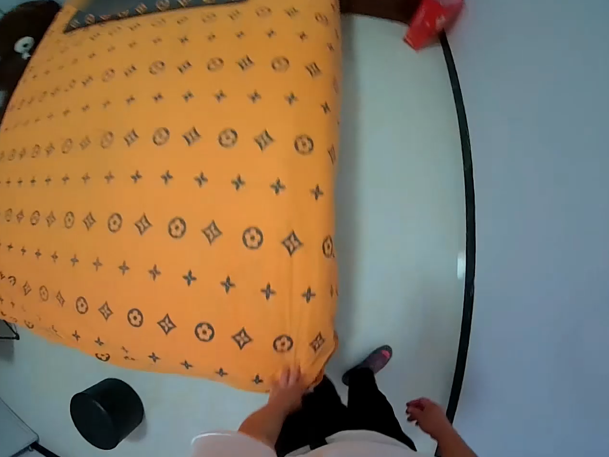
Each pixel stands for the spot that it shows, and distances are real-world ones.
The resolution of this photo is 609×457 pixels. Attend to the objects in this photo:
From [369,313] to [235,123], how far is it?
3.169 ft

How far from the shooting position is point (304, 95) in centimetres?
75.7

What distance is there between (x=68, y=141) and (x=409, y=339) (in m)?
1.61

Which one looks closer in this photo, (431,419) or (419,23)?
(431,419)

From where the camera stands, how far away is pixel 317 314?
0.73 meters

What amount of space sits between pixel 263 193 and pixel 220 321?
33.7 centimetres

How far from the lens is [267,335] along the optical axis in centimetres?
69.8

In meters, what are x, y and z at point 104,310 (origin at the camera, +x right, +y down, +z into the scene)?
(-0.571, 0.226, 0.672)

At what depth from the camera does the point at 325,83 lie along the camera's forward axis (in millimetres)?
790

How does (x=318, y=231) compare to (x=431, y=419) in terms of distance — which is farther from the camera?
(x=318, y=231)

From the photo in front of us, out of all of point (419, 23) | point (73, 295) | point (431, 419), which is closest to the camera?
point (431, 419)

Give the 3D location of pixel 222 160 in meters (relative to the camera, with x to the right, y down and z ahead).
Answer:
(-0.213, -0.180, 0.737)

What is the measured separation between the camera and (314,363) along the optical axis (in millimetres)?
743

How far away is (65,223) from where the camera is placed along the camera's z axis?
2.324 feet

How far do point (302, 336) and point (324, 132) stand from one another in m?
0.55

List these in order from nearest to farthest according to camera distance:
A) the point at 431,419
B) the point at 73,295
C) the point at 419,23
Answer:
the point at 431,419 < the point at 73,295 < the point at 419,23

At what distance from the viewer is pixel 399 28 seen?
1379 mm

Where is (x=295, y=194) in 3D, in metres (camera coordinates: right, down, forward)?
(-0.021, -0.085, 0.728)

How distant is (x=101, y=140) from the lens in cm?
73.0

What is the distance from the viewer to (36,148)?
0.73 m

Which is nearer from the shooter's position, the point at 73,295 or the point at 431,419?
the point at 431,419

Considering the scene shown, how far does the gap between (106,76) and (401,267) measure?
56.06 inches

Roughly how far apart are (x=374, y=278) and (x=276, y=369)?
0.71 m
